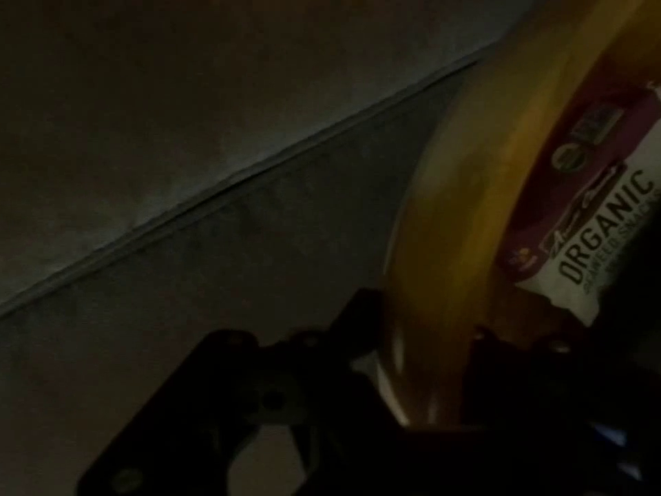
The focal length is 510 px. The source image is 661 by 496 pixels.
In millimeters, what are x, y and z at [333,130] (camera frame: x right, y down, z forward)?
(1, -53, 230)

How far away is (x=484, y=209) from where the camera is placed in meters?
0.11

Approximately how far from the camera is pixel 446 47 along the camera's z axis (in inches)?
9.39

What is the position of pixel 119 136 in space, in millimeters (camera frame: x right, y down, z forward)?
(-73, -39, 171)

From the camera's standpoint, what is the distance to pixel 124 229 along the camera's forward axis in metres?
0.19

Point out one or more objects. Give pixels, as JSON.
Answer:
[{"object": "wooden bowl", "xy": [455, 206]}, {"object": "seaweed snack packet", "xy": [606, 200]}]

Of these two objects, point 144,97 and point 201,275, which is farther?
point 201,275

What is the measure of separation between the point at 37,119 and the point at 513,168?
143 millimetres

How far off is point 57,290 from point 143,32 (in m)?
0.10

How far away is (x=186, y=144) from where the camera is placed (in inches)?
7.41

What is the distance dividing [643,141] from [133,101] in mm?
190

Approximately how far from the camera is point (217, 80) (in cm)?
18.3

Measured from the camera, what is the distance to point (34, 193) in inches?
6.55

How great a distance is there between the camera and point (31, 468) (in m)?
0.21

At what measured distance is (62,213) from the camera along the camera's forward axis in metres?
0.17

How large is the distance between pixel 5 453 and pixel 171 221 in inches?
4.67

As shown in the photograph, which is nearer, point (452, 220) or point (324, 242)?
point (452, 220)
